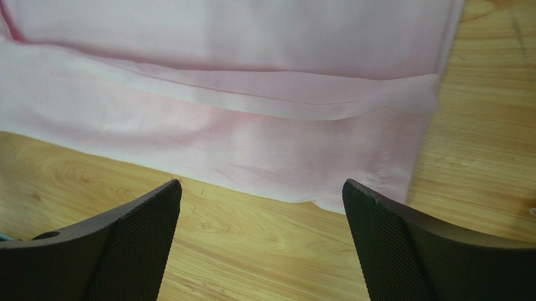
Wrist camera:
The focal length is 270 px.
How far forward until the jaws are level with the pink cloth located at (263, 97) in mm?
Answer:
Only counting the approach direction, the pink cloth is forward of the fingertip plane by 75 millimetres.
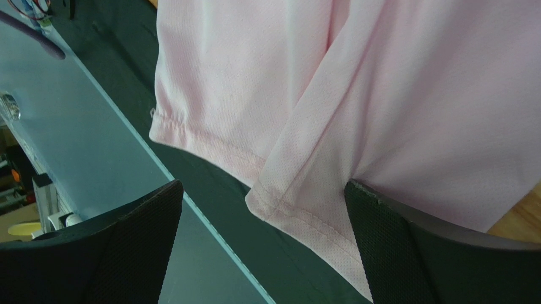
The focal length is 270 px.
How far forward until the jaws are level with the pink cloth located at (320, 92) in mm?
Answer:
Only counting the approach direction, the pink cloth is forward of the fingertip plane by 24 millimetres.
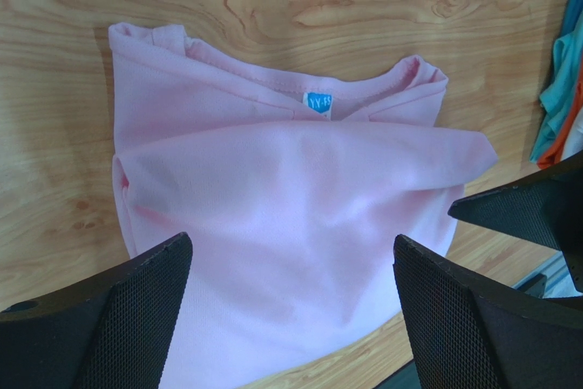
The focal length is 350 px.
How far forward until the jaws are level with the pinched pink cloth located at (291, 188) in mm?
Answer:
Only counting the approach direction, the pinched pink cloth is forward of the fingertip plane by 57 millimetres.
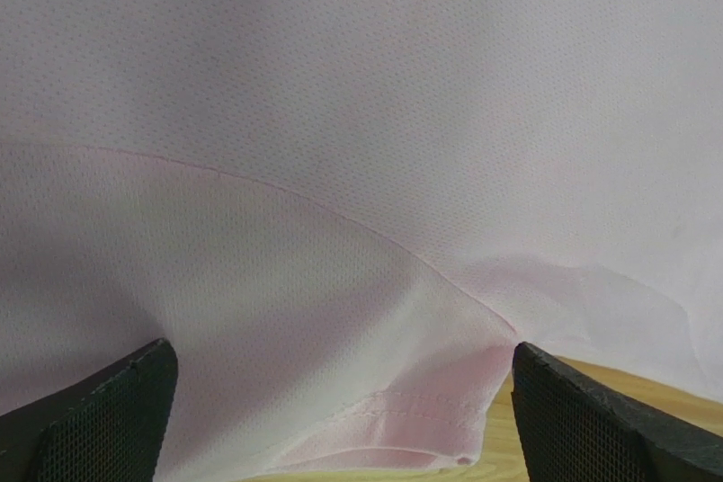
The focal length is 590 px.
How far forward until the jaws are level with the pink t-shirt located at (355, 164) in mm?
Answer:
Only counting the approach direction, the pink t-shirt is forward of the fingertip plane by 40 millimetres.
